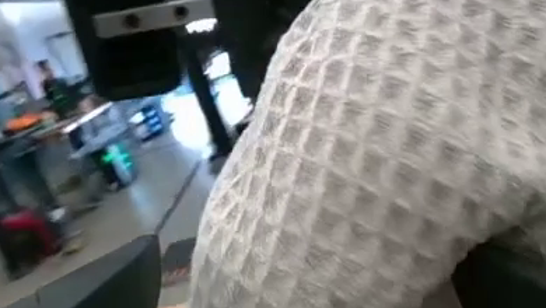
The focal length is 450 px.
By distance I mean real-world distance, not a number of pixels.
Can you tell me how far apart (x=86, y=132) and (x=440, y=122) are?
568.0 centimetres

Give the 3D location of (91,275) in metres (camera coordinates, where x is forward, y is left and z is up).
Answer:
(0.080, 0.033, -0.022)

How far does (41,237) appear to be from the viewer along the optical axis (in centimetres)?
395.0

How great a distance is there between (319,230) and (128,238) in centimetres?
387.8

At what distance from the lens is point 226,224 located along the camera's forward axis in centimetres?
9.5

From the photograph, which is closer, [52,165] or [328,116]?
[328,116]

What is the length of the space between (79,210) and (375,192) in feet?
17.089

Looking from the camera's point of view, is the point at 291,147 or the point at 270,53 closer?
the point at 291,147

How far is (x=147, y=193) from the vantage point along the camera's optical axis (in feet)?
15.191

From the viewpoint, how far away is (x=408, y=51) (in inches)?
3.55

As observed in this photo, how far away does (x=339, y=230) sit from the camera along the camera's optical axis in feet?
0.272

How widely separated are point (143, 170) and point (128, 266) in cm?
570.2

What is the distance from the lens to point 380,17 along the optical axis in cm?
9.5

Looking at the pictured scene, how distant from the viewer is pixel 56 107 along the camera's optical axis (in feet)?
16.301

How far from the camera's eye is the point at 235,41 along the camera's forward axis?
0.624 feet

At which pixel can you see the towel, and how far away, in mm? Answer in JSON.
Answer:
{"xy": [406, 168], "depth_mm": 82}

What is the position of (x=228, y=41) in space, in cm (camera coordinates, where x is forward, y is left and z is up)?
(19.1, 1.8, 4.6)

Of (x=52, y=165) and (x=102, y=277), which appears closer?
(x=102, y=277)
